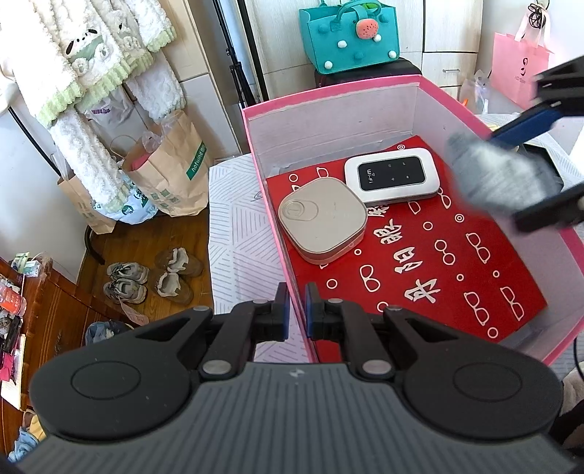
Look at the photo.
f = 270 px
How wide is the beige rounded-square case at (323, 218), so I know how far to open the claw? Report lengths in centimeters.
about 7.6 centimeters
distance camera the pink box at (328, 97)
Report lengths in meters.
about 0.260 meters
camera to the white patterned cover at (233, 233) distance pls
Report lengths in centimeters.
about 27.4 centimeters
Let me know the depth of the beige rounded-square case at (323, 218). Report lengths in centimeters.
about 24.8 centimeters
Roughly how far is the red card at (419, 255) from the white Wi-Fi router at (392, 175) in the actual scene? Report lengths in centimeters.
about 9.1 centimeters
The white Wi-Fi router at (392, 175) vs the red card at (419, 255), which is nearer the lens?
the red card
